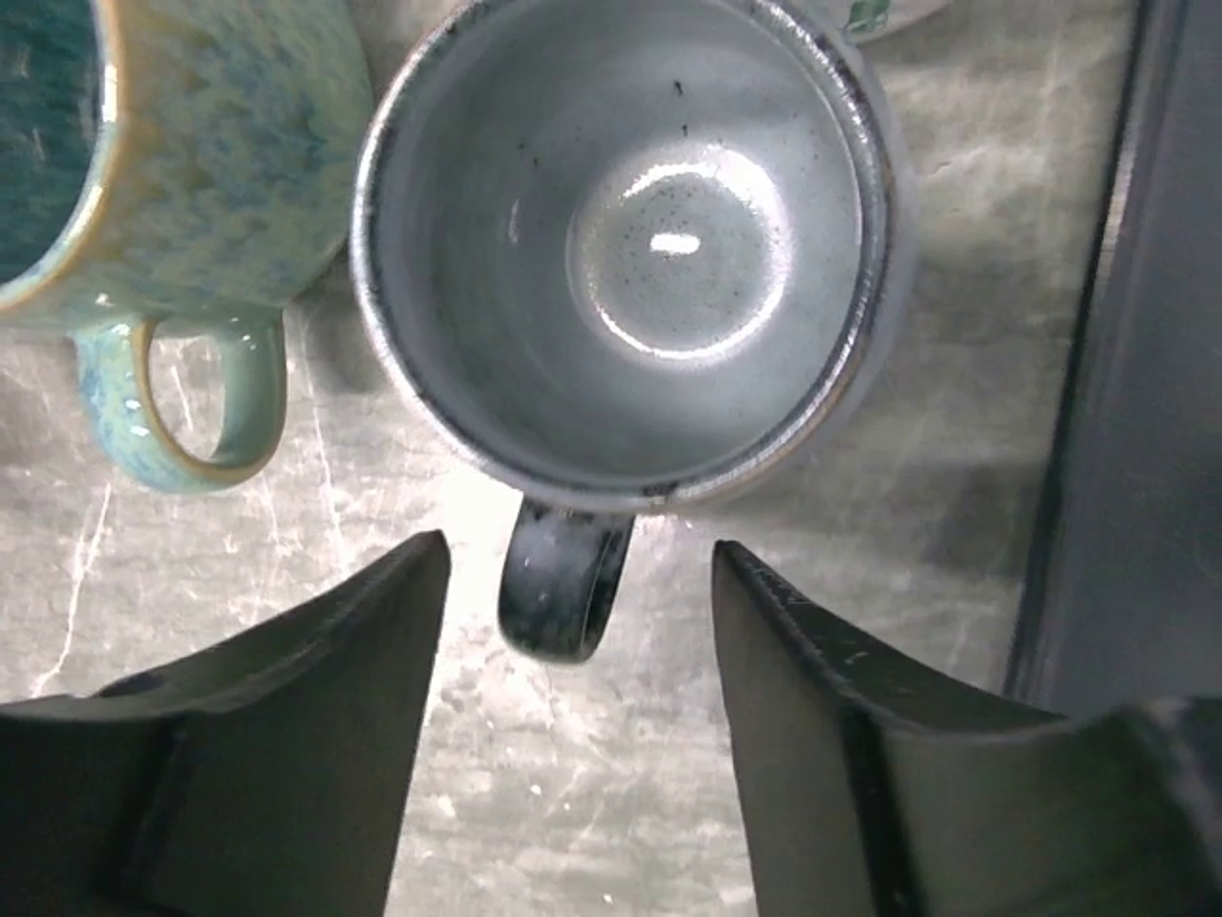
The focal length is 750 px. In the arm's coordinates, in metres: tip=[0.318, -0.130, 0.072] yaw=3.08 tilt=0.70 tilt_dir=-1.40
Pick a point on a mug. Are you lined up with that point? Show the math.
Mug: pixel (634, 209)
Where the gripper would land, going straight down: (578, 552)
Error right in the picture ≈ 0.001 m
Error up in the picture ≈ 0.072 m
Picture right, in the arm's axes = (cos(yaw), sin(yaw)) = (cos(3.08), sin(3.08)) = (-0.998, 0.062)
Picture up, in the arm's axes = (-sin(yaw), cos(yaw)) = (-0.062, -0.998)
Move = error right · picture right + error up · picture up = 0.001 · (-0.998, 0.062) + 0.072 · (-0.062, -0.998) = (-0.005, -0.072) m
Target = tip + move = (0.318, -0.130) + (-0.005, -0.072) = (0.313, -0.202) m
Length of the move = √((-0.005)² + (-0.072)²) = 0.072 m
Lined up (within 0.02 m)? 0.072 ≥ 0.02, so no
